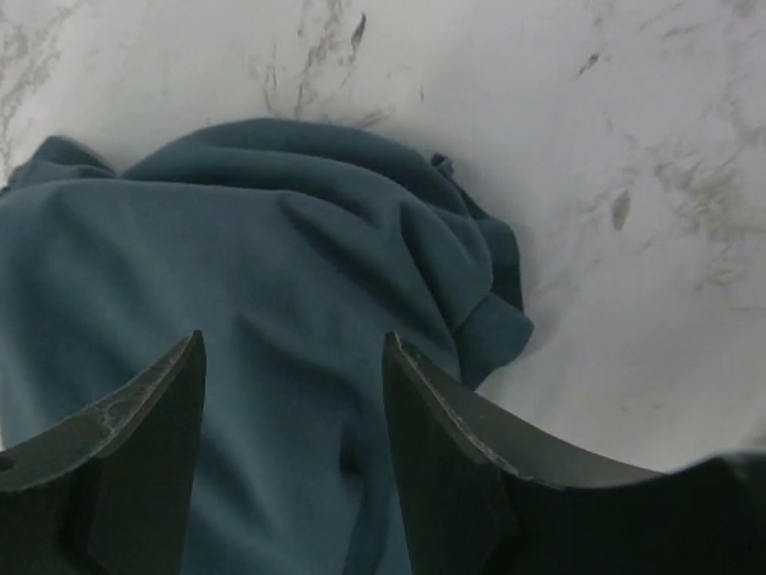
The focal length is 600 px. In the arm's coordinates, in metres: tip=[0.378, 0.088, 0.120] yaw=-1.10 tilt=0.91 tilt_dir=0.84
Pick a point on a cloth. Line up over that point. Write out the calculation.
Cloth: pixel (294, 242)
Spot straight below the gripper: (364, 325)
Gap right in the image ≈ -0.020 m
Gap up in the image ≈ 0.028 m
Image right, in the arm's axes = (cos(yaw), sin(yaw)) = (cos(-1.10), sin(-1.10)) = (0.454, -0.891)
Image up, in the arm's axes = (-sin(yaw), cos(yaw)) = (0.891, 0.454)
Move = gap right * image right + gap up * image up = -0.020 * (0.454, -0.891) + 0.028 * (0.891, 0.454) = (0.016, 0.031) m
Goal = tip + move = (0.378, 0.088) + (0.016, 0.031) = (0.394, 0.119) m
Distance to move = sqrt(0.016^2 + 0.031^2) = 0.035 m
Lined up already (within 0.02 m)? 0.035 >= 0.02, so no
